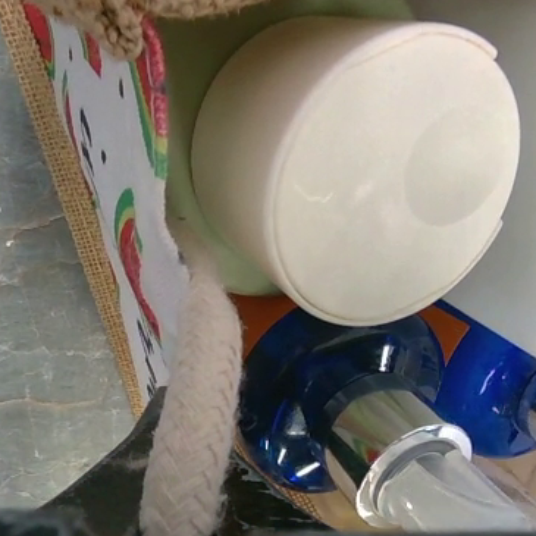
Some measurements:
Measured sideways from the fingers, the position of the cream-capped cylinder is 2.6cm right.
